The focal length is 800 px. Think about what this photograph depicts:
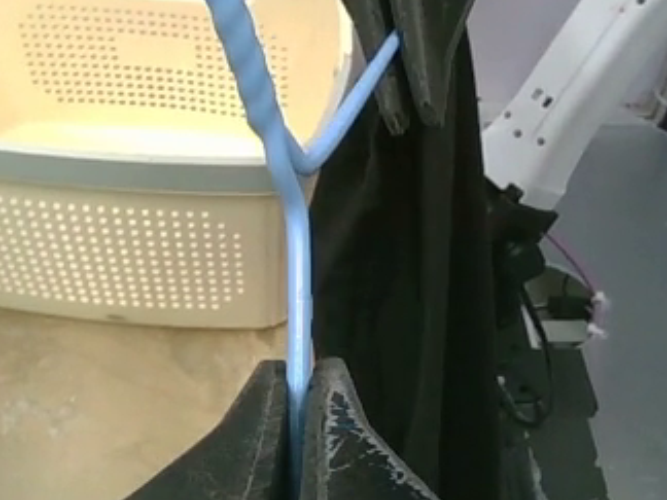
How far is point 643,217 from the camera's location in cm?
77.4

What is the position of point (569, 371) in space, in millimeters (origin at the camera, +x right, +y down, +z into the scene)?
(189, 97, 640)

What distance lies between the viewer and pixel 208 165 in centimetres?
50.9

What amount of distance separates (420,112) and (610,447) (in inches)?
17.82

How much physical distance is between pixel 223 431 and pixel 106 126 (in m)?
0.76

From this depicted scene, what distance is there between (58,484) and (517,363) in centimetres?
35.6

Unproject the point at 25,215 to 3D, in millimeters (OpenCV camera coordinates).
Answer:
(-216, -25, 565)

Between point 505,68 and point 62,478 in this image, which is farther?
point 505,68

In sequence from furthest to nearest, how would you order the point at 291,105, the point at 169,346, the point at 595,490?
the point at 291,105 > the point at 169,346 > the point at 595,490

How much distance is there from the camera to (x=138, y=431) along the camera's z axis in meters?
0.60

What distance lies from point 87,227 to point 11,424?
0.16 m

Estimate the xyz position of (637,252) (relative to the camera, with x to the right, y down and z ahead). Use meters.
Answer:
(0.283, 0.002, 0.739)

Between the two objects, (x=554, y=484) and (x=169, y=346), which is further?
(x=169, y=346)

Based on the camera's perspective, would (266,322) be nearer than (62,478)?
No

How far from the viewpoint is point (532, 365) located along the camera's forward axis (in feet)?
2.10

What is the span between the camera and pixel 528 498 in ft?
1.85

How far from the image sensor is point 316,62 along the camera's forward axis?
2.350ft

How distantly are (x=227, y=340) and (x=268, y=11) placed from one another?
11.59 inches

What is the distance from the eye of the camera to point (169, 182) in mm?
519

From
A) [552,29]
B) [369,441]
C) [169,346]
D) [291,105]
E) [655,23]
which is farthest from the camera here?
[552,29]

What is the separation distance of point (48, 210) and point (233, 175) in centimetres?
14.2

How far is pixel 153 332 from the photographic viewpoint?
660mm

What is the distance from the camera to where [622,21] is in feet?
1.65
